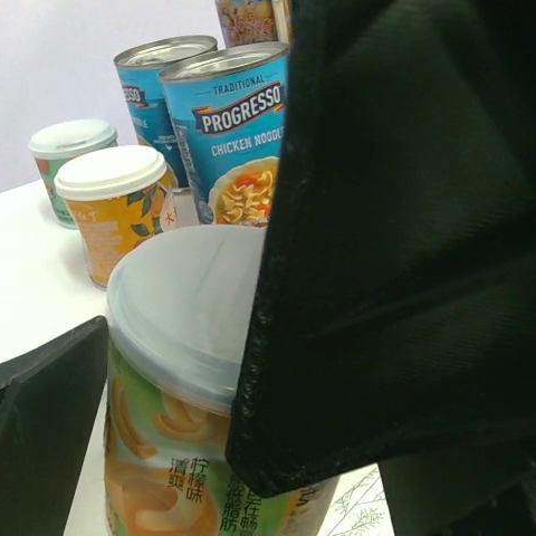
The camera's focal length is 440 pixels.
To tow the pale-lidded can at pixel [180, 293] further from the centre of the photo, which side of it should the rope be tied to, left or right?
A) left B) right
A)
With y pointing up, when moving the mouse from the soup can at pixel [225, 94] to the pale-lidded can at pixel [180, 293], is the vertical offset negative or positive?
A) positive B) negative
B)
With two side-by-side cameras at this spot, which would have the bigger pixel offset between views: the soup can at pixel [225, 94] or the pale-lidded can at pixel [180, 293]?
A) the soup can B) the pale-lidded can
B)
